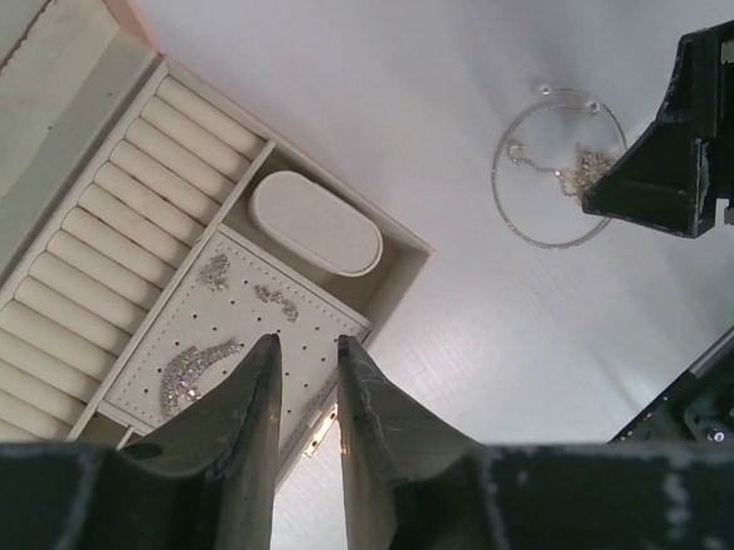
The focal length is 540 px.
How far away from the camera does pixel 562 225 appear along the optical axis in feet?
1.348

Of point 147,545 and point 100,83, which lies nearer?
point 147,545

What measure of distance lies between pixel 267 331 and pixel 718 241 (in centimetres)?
37.5

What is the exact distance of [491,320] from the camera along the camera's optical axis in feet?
1.311

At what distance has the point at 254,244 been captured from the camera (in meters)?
0.283

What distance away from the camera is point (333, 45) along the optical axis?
352 millimetres

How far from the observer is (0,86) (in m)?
0.192

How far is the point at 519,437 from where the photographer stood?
1.357 feet

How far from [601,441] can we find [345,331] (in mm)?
262

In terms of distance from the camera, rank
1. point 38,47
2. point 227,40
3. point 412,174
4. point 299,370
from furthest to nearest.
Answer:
point 412,174
point 227,40
point 299,370
point 38,47

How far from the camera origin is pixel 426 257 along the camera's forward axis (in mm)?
290

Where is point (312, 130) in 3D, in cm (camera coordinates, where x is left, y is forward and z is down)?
(3.6, 35.2, -9.4)

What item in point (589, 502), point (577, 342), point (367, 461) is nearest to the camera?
point (589, 502)

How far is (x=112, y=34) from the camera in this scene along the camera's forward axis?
24.1 centimetres

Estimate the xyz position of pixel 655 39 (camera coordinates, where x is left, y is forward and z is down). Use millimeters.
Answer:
(-211, 421, -174)

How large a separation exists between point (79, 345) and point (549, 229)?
321mm

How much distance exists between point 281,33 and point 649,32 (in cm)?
27.3

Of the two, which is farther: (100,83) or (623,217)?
(623,217)

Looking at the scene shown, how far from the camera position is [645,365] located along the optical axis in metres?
0.442

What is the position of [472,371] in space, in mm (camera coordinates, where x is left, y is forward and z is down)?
(-75, 398, 70)

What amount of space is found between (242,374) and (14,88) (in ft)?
0.566

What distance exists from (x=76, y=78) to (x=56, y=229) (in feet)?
0.234

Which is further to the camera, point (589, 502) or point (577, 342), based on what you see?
point (577, 342)
